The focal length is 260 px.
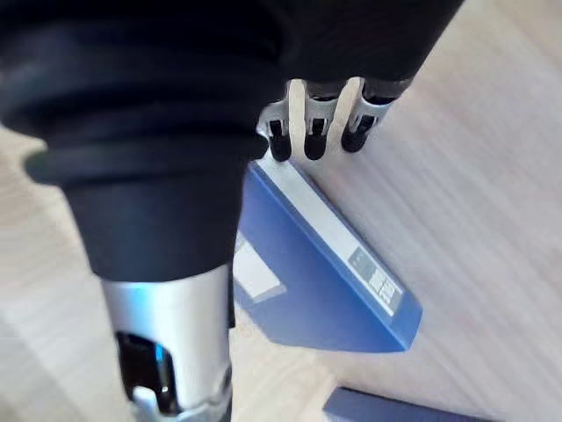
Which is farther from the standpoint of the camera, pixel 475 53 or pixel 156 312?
pixel 475 53

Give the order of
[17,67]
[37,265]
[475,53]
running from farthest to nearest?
1. [37,265]
2. [475,53]
3. [17,67]

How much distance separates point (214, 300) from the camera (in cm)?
6.3

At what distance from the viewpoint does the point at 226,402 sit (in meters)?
0.07

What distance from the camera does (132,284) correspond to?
2.27 inches

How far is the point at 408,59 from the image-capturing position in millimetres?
62

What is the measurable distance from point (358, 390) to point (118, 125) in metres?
0.36

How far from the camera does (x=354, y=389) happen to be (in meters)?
0.31

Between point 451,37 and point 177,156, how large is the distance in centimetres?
10.4

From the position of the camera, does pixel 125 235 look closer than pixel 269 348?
Yes

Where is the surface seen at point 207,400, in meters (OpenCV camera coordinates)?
(-0.017, 0.045, 0.066)

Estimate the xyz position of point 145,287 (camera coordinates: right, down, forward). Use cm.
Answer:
(-2.8, 1.4, 5.7)

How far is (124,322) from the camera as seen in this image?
61 millimetres

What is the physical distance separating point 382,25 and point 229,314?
0.246 feet

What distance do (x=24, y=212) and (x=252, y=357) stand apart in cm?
31.2

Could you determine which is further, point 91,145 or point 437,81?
point 437,81

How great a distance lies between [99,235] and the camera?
0.06 metres

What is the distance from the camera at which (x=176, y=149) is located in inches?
1.83

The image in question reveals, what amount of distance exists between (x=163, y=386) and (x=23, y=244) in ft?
1.09

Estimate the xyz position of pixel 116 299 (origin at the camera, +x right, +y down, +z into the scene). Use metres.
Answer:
(-0.036, 0.018, 0.061)

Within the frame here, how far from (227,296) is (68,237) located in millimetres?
326

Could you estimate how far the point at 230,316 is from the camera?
0.07 metres

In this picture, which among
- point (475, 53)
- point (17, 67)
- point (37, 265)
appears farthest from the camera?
point (37, 265)
